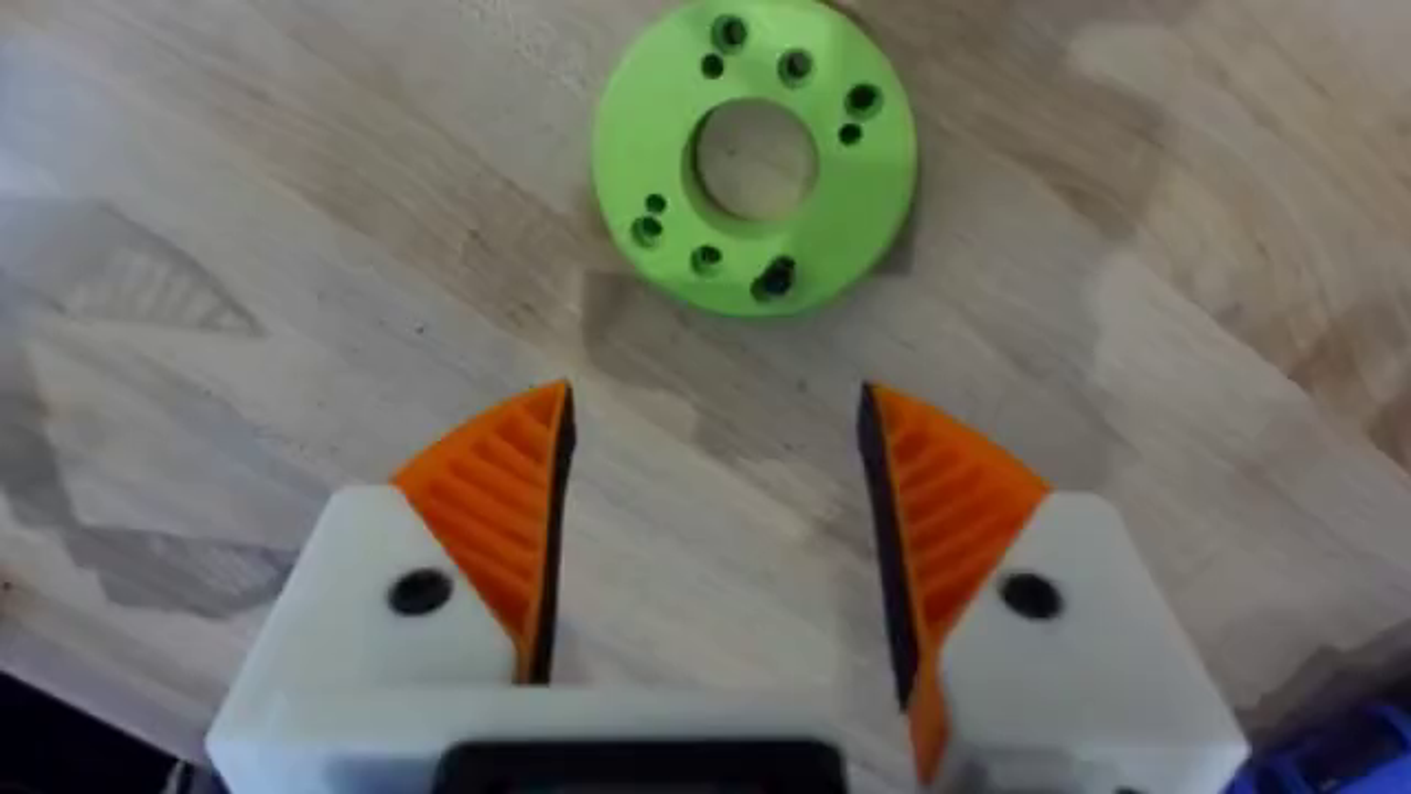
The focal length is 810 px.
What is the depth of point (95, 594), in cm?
35.5
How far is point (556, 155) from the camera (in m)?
0.245
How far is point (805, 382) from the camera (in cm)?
26.9
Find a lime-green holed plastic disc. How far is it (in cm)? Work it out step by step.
Location: (777, 51)
Opposite edges: (594, 158), (916, 158)
Size in pixels = 916 - 594 = 322 px
Physical size: about 8.8 cm
Distance = focal length * physical size / size in pixels = 810 * 8.8 / 322 = 22.1 cm
